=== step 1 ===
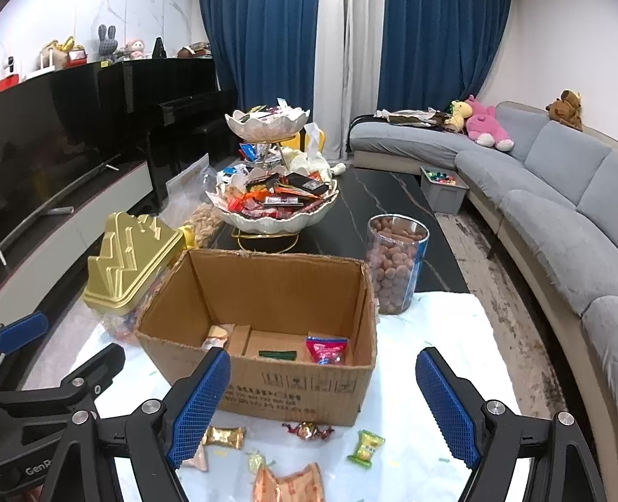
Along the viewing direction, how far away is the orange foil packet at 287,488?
20.0 centimetres.
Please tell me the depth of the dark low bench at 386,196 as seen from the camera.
84.7 centimetres.
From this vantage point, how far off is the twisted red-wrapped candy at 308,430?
27.5 centimetres.
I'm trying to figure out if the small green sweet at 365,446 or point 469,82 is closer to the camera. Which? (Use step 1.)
The small green sweet at 365,446.
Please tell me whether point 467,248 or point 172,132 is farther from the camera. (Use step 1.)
Point 172,132.
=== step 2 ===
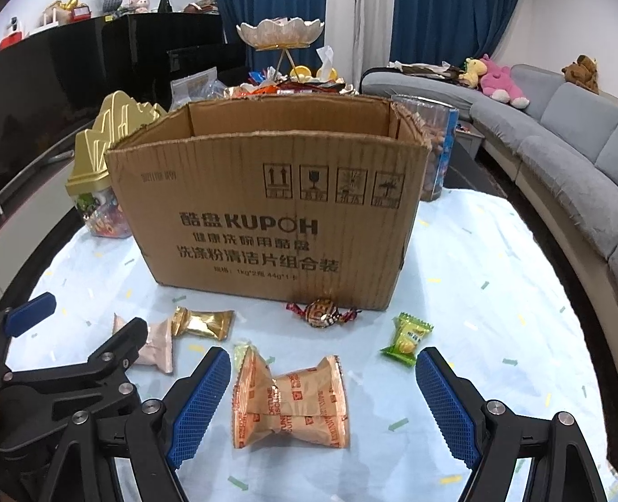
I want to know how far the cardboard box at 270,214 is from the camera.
17.8 centimetres.
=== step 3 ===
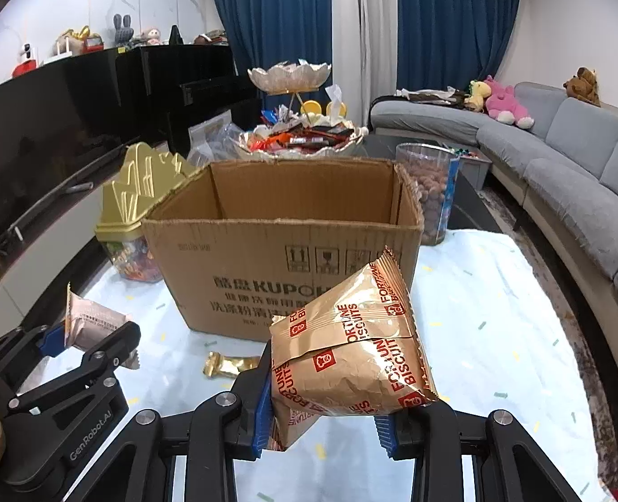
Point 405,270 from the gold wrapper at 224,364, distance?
19.5 centimetres.
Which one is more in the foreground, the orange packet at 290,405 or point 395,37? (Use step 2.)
The orange packet at 290,405.
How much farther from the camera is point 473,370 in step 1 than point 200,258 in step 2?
11.6 centimetres.
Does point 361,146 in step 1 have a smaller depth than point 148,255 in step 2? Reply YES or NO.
NO.
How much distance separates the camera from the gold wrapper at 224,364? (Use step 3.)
25.4 centimetres.
